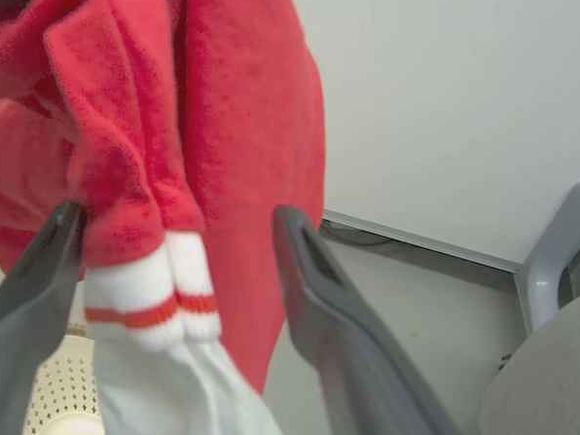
sensor-to-pixel (479, 335) distance: 77cm
depth reading for pixel (562, 326): 46cm
pixel (543, 107) compared to pixel (130, 82), nearer: Pixel (130, 82)
pixel (62, 406) or pixel (558, 118) nearer camera: Pixel (62, 406)
camera-to-pixel (429, 300) distance: 81cm
true distance pixel (558, 118) to pixel (130, 82): 66cm
